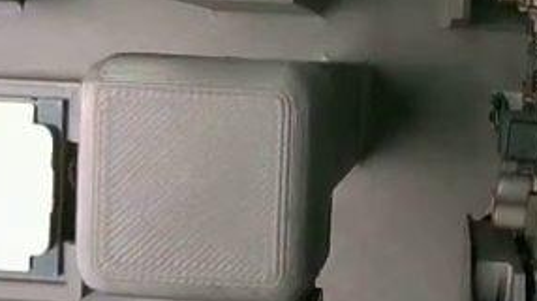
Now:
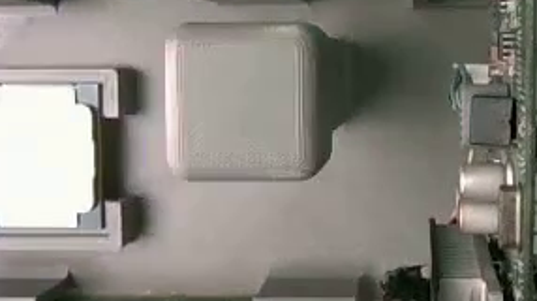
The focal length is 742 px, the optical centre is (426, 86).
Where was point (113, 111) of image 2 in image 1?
[78, 135]
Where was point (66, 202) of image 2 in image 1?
[15, 243]
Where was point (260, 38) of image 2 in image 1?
[223, 87]
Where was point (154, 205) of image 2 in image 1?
hidden
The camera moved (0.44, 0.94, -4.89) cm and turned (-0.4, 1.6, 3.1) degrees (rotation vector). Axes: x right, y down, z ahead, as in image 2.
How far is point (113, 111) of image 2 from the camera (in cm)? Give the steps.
Same point in image 1: (78, 135)
Lens distortion: small
Corrected for the turn = (78, 135) rotated by (0.4, -1.6, -3.1) degrees = (56, 150)
Parallax in x = 56 − 113 = -57 px
Pixels from centre = 56 − 426 = -370 px
Depth = (focal length × move right − pixels from centre × move ahead) ÷ parallax = (742 × 0.44 − (-370) × (-4.89)) ÷ (-57) = (326.48 − 1809.3) ÷ (-57) = -1482.82 ÷ (-57) = 26.0 cm
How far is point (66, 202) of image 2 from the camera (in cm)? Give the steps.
Same point in image 1: (15, 243)
Lens distortion: small
Corrected for the turn = (15, 243) rotated by (0.4, -1.6, -3.1) degrees = (-3, 263)
Parallax in x = -3 − 66 = -69 px
Pixels from centre = -3 − 426 = -429 px
Depth = (focal length × move right − pixels from centre × move ahead) ÷ parallax = (742 × 0.44 − (-429) × (-4.89)) ÷ (-69) = (326.48 − 2097.81) ÷ (-69) = -1771.33 ÷ (-69) = 25.7 cm
